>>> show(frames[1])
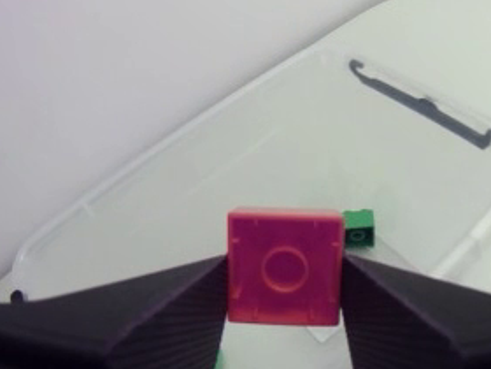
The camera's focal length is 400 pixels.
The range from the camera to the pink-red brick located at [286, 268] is 10 cm.
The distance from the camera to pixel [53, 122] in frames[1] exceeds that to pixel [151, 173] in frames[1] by 19 cm.
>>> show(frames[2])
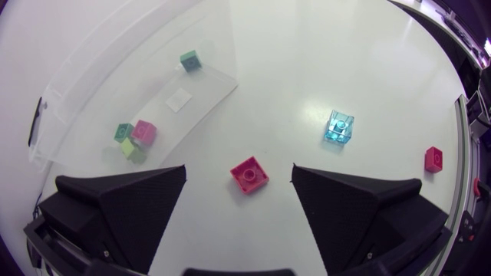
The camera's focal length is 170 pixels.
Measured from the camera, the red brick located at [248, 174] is 19 cm away.
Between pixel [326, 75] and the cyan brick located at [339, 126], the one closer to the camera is the cyan brick located at [339, 126].
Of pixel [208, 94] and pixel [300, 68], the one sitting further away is pixel [300, 68].
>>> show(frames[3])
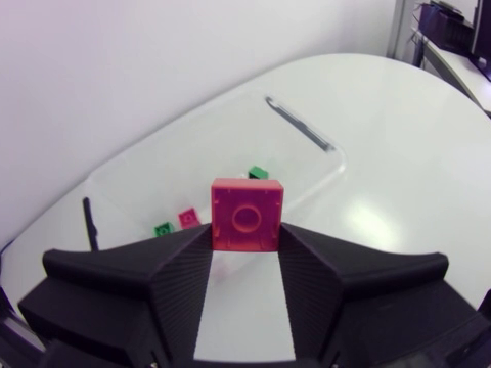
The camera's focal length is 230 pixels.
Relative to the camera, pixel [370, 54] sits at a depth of 98 cm.
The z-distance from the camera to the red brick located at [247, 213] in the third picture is 10 cm.
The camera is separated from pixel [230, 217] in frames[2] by 18 cm.
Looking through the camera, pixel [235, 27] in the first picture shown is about 54 cm away.
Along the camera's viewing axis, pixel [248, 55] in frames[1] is 58 cm out.
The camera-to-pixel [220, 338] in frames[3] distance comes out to 29 cm.
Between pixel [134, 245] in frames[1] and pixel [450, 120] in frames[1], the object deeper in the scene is pixel [134, 245] in frames[1].
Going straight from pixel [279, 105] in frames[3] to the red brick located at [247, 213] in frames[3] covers 23 cm.
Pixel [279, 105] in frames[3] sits 30 cm from the camera.
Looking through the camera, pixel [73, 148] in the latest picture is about 43 cm away.
